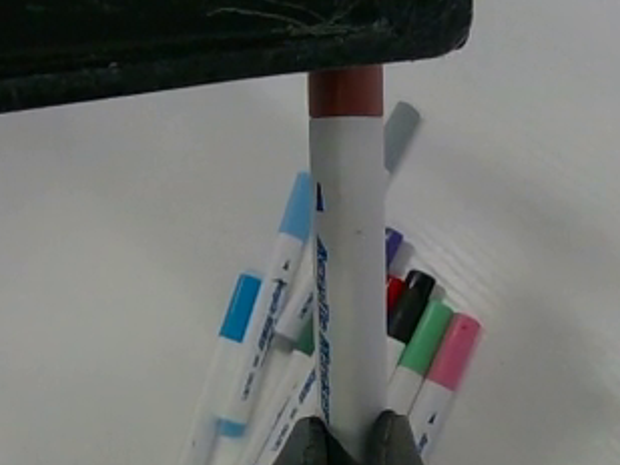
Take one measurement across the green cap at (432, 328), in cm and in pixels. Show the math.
Real size ~ 3.0 cm
Edges: (412, 369), (445, 303)
Size in the image = sqrt((445 - 412)**2 + (369 - 303)**2) = 74 px
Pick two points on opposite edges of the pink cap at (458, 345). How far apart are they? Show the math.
Real size ~ 2.9 cm
Edges: (441, 386), (470, 317)
Size in the image = sqrt((470 - 441)**2 + (386 - 317)**2) = 75 px
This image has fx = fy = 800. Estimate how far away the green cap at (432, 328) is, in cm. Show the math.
Distance = focal length * real size / size in the image = 800 * 3.0 / 74 = 32.4 cm
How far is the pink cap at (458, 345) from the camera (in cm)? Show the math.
Distance = focal length * real size / size in the image = 800 * 2.9 / 75 = 30.9 cm
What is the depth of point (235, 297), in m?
0.350
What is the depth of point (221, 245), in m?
0.368
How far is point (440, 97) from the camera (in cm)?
35.0
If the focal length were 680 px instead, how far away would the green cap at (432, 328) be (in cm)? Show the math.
Distance = focal length * real size / size in the image = 680 * 3.0 / 74 = 27.6 cm
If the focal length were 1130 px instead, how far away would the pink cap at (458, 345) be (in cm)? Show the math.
Distance = focal length * real size / size in the image = 1130 * 2.9 / 75 = 43.7 cm
